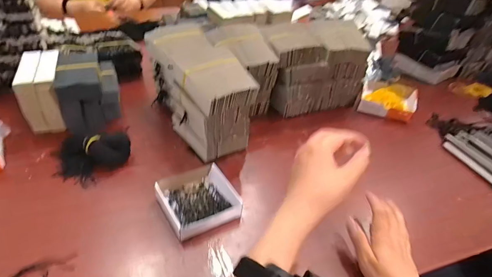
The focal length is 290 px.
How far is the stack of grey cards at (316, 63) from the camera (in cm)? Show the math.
Endpoints: (271, 47), (371, 47)
Real size: about 22.0 cm
Apparent size = 371 - 271 = 100 px
Depth = focal length * real size / apparent size = 290 * 22.0 / 100 = 63.8 cm
